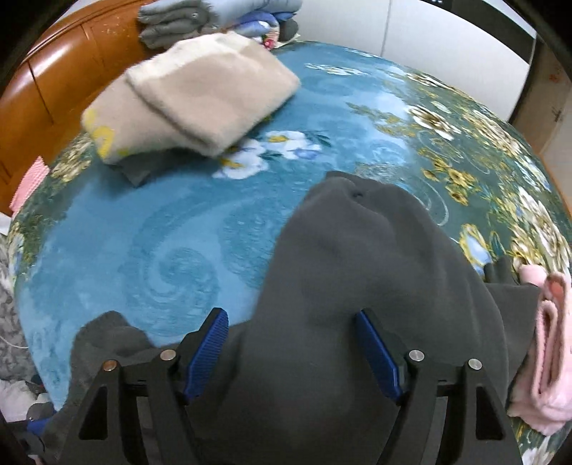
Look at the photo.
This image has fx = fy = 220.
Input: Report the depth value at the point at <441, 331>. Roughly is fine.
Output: around 11cm
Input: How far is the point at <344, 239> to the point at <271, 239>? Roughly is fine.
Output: around 9cm
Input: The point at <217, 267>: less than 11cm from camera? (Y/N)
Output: N
